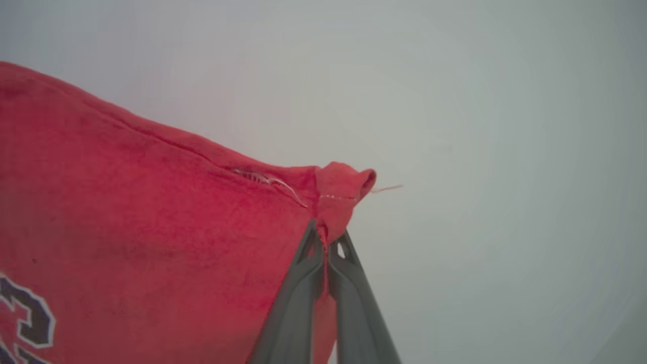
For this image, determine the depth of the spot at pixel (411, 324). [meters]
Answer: 0.25 meters
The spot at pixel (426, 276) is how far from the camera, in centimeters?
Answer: 24 centimeters
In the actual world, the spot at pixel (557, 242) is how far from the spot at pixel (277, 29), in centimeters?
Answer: 32 centimeters
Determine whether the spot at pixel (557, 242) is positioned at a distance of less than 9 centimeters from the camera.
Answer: No
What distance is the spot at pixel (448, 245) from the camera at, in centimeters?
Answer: 23 centimeters
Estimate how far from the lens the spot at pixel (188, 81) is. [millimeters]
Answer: 239 millimeters
